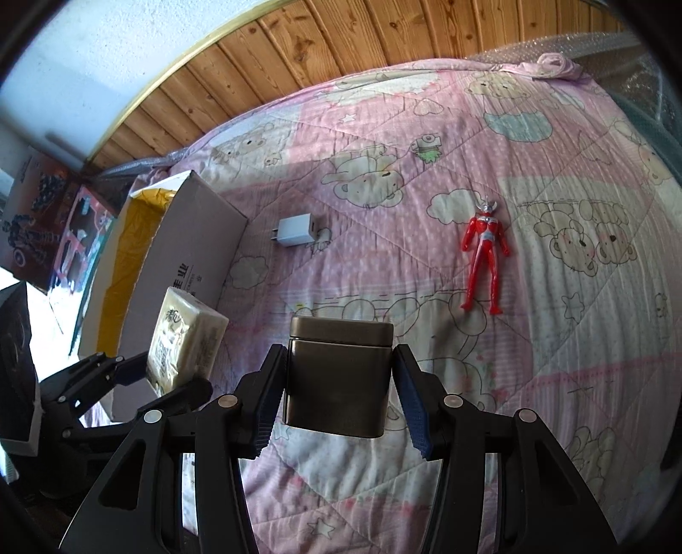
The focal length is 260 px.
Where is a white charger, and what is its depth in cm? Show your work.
Pixel: (294, 232)
Edge pixels: (291, 216), (295, 246)
Size in the image = sqrt((295 - 291)**2 + (246 - 216)**2) = 30 px
Real size ~ 3.6 cm
Depth = focal length * real size / size in the image = 260 * 3.6 / 30 = 31.2 cm
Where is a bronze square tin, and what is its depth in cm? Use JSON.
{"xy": [338, 375], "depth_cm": 10.7}
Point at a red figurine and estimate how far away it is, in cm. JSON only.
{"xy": [482, 251], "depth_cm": 21.4}
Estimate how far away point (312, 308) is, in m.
0.270
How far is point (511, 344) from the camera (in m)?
0.187
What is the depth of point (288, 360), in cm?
11.3
